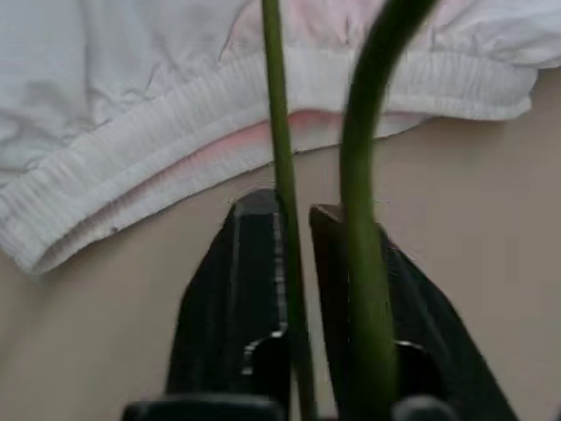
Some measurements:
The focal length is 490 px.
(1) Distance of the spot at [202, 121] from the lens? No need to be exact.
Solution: Maybe 18 centimeters.
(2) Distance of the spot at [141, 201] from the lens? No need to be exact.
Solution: Maybe 17 centimeters.
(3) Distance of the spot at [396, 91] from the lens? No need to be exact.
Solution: Maybe 20 centimeters.
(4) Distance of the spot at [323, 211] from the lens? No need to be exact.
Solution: Maybe 8 centimeters.
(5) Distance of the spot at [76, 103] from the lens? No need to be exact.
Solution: Maybe 16 centimeters.
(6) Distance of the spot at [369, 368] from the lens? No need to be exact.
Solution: Maybe 6 centimeters.
